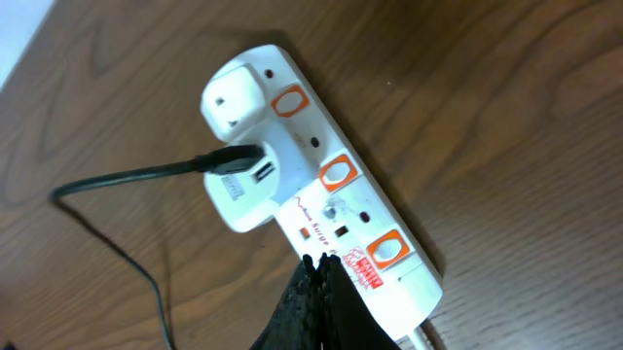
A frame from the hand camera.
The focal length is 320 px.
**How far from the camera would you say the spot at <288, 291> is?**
Approx. 7.5 cm.

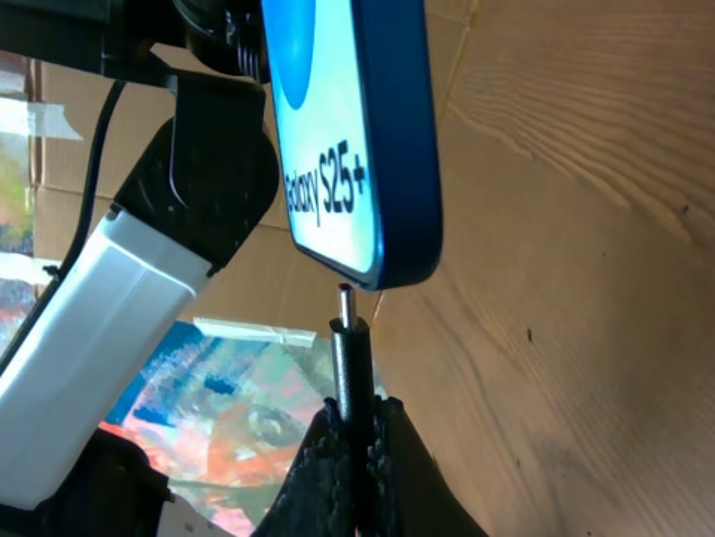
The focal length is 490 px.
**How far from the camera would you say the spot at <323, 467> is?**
Approx. 6.8 cm.

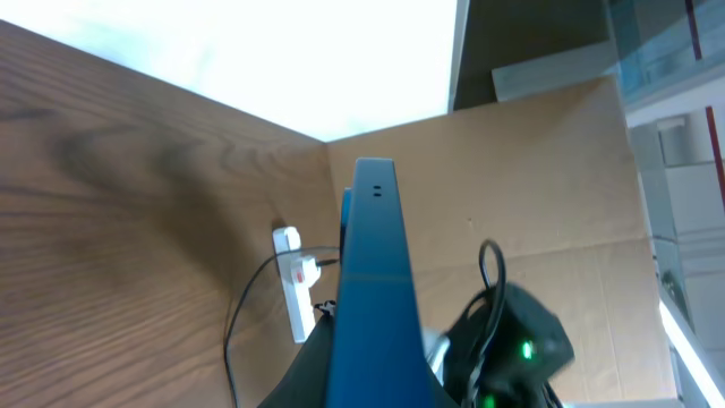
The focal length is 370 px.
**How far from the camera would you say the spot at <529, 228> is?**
Approx. 93.6 cm.

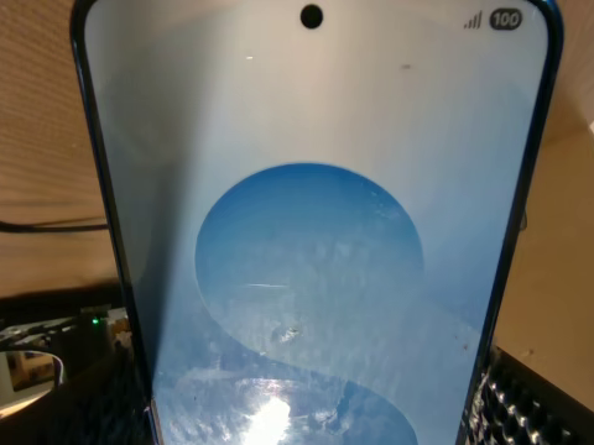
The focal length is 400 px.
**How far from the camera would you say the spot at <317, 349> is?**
Approx. 8.2 cm.

